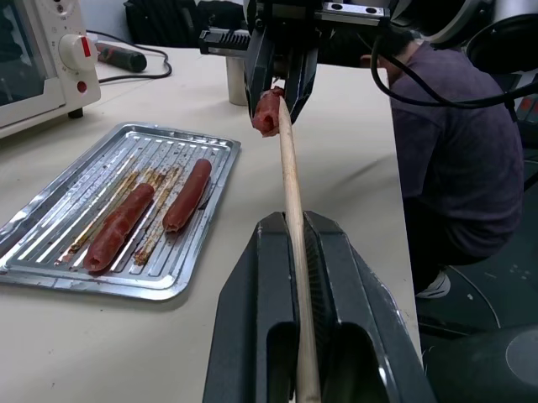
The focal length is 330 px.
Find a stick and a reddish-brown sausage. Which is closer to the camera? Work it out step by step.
Stick: at (307, 389), depth ~ 6.2 cm
Reddish-brown sausage: at (266, 117), depth ~ 15.5 cm
Depths: 6.2 < 15.5
Closer: stick
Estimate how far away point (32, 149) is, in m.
0.34
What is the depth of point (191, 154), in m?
0.34
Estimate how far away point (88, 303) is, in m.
0.19
